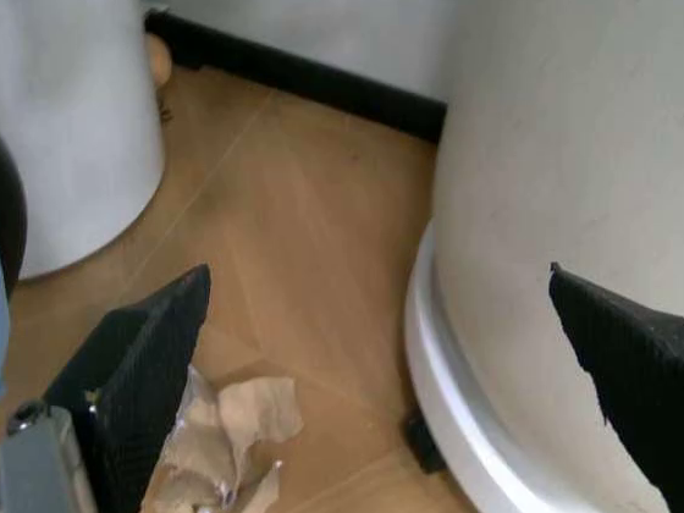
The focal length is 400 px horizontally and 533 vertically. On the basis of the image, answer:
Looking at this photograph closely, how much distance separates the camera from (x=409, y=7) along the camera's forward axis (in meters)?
0.647

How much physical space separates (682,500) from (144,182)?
1.955 feet

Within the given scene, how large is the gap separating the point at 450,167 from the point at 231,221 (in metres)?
0.364

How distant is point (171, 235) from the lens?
0.553m

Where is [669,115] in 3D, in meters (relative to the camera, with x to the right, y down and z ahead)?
(0.131, -0.042, 0.157)

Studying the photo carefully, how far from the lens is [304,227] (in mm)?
581

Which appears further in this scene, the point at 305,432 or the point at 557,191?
the point at 305,432

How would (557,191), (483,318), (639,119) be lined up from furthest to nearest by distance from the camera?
(483,318)
(557,191)
(639,119)

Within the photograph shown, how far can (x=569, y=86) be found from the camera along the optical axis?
19.5cm

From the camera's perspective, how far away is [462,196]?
0.962 feet

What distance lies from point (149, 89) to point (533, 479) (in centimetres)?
55.4

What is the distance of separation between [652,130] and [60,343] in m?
0.556

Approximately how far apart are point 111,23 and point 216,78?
350 mm

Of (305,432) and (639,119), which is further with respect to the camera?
(305,432)

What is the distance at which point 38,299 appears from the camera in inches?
18.85

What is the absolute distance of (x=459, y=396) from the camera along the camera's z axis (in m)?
0.341

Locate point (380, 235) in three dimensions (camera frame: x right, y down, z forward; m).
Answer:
(0.057, -0.024, 0.588)

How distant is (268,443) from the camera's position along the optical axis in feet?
1.223

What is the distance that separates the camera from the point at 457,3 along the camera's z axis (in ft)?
2.027

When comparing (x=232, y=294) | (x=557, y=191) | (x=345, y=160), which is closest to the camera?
(x=557, y=191)

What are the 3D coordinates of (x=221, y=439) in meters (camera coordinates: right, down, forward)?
(-0.113, 0.129, 0.361)

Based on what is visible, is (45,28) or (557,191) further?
(45,28)

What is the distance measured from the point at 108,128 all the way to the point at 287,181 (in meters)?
0.257
